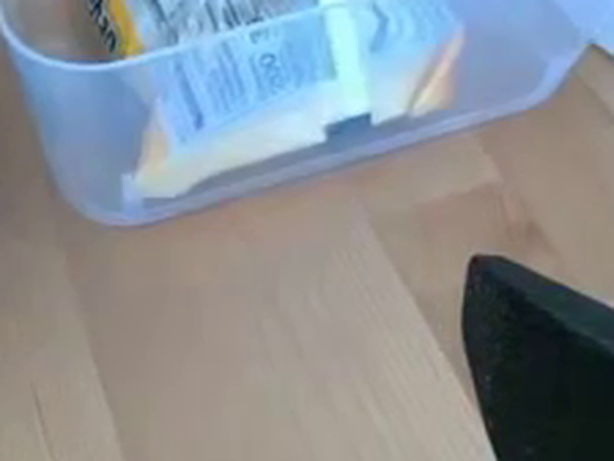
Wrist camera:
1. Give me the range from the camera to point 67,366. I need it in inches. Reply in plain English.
The camera sees point 67,366 at a depth of 9.6 inches.
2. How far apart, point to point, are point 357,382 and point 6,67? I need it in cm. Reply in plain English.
The distance of point 357,382 from point 6,67 is about 16.3 centimeters.
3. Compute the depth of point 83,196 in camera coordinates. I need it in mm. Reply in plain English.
Point 83,196 is at a depth of 253 millimeters.
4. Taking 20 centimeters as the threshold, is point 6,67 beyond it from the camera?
Yep.
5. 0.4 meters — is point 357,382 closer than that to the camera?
Yep.
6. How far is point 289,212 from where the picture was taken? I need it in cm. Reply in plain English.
From the lens, point 289,212 is about 28.0 centimeters away.
